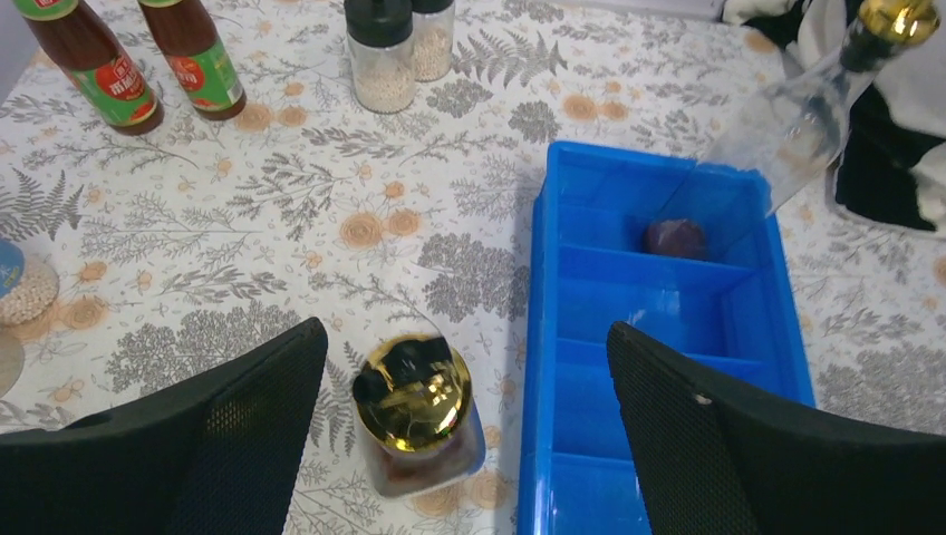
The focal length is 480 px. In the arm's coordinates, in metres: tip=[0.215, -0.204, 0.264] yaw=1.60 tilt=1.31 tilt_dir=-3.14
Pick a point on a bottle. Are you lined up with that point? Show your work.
Bottle: at (77, 39)
Spot straight below the gripper: (442, 433)
Offset right in the image ~ -0.309 m
Offset up in the image ~ 0.286 m
Image right, in the arm's axes = (cos(yaw), sin(yaw)) = (cos(1.60), sin(1.60)) = (-0.029, 1.000)
Image up, in the arm's axes = (-sin(yaw), cos(yaw)) = (-1.000, -0.029)
Move = offset right * image right + offset up * image up = -0.309 * (-0.029, 1.000) + 0.286 * (-1.000, -0.029) = (-0.277, -0.317) m
New position = tip + move = (0.215, -0.204) + (-0.277, -0.317) = (-0.062, -0.521) m
Distance to move = sqrt((-0.277)**2 + (-0.317)**2) = 0.421 m
Lined up (within 0.02 m)? 0.421 >= 0.02, so no
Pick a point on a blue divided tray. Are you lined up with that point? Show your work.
Blue divided tray: at (714, 307)
Spot straight below the gripper: (442, 433)
Offset right in the image ~ 0.250 m
Offset up in the image ~ 0.115 m
Image right, in the arm's axes = (cos(yaw), sin(yaw)) = (cos(1.60), sin(1.60)) = (-0.029, 1.000)
Image up, in the arm's axes = (-sin(yaw), cos(yaw)) = (-1.000, -0.029)
Move = offset right * image right + offset up * image up = 0.250 * (-0.029, 1.000) + 0.115 * (-1.000, -0.029) = (-0.122, 0.247) m
New position = tip + move = (0.215, -0.204) + (-0.122, 0.247) = (0.093, 0.043) m
Distance to move = sqrt((-0.122)**2 + 0.247**2) = 0.275 m
Lined up (within 0.02 m)? 0.275 >= 0.02, so no
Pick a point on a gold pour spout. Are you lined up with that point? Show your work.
Gold pour spout: at (917, 22)
Spot straight below the gripper: (442, 433)
Offset right in the image ~ 0.217 m
Offset up in the image ~ 0.163 m
Image right, in the arm's axes = (cos(yaw), sin(yaw)) = (cos(1.60), sin(1.60)) = (-0.029, 1.000)
Image up, in the arm's axes = (-sin(yaw), cos(yaw)) = (-1.000, -0.029)
Move = offset right * image right + offset up * image up = 0.217 * (-0.029, 1.000) + 0.163 * (-1.000, -0.029) = (-0.169, 0.212) m
New position = tip + move = (0.215, -0.204) + (-0.169, 0.212) = (0.046, 0.008) m
Distance to move = sqrt((-0.169)**2 + 0.212**2) = 0.271 m
Lined up (within 0.02 m)? 0.271 >= 0.02, so no
